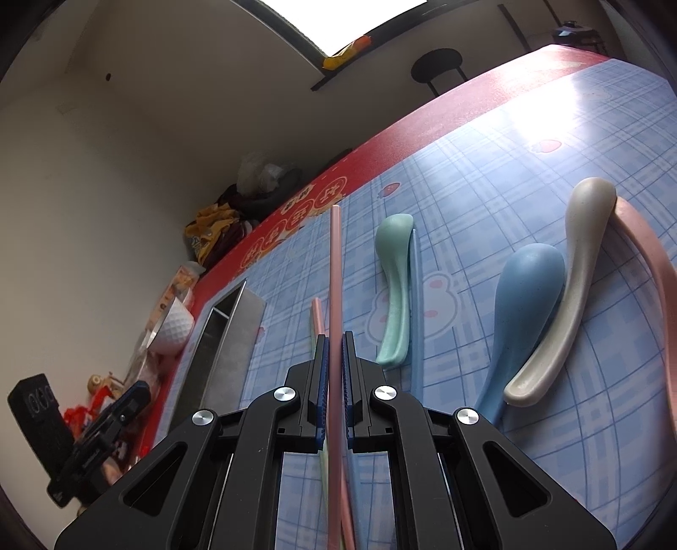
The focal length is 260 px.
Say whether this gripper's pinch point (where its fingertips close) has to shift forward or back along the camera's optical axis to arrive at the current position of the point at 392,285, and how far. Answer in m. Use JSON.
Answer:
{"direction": "forward", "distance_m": 0.045}

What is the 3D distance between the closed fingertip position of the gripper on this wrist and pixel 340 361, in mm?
20

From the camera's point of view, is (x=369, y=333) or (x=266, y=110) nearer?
(x=369, y=333)

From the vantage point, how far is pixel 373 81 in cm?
87.4

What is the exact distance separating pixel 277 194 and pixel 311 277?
0.86m

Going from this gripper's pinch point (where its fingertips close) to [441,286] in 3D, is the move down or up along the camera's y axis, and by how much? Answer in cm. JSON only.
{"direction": "up", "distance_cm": 3.3}

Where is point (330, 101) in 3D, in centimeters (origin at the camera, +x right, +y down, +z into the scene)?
(-1.4, -79.5, 96.4)

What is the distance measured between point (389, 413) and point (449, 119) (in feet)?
1.22

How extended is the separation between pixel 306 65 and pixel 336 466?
127.6cm

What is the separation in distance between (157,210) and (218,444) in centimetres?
123.3

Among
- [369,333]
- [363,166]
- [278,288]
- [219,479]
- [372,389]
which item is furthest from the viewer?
[363,166]

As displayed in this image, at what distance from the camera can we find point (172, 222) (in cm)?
100.5

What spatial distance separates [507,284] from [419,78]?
3.662 ft

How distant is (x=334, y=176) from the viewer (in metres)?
0.46

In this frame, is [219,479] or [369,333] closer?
[219,479]

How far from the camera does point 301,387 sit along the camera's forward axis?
85mm

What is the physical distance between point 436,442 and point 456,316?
85 millimetres

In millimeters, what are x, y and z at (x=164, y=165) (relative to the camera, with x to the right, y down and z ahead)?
(-874, -595, 1045)

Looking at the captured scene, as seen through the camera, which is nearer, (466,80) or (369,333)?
(369,333)

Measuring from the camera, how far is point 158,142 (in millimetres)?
1039

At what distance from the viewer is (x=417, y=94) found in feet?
2.90

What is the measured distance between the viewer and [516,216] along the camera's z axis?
137 mm

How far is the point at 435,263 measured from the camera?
0.17m

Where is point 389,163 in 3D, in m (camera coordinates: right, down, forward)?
(0.075, -0.160, 0.325)

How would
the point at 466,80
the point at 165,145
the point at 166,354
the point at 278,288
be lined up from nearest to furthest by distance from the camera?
the point at 278,288, the point at 166,354, the point at 466,80, the point at 165,145

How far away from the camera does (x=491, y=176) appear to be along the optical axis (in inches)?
6.82

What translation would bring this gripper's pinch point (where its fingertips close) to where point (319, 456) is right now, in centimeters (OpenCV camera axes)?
(-1.0, 7.0, 0.4)
